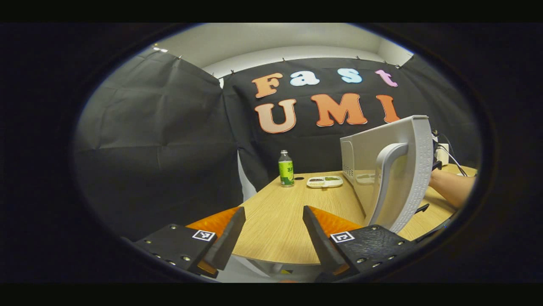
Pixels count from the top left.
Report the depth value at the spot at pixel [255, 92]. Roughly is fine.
Approximately 0.96 m.
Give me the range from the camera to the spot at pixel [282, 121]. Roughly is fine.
Approximately 0.93 m.
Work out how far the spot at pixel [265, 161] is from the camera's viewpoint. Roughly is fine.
Approximately 1.05 m.
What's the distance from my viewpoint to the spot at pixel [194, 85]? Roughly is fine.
Approximately 0.71 m.
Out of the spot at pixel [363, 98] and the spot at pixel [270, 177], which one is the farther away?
The spot at pixel [270, 177].
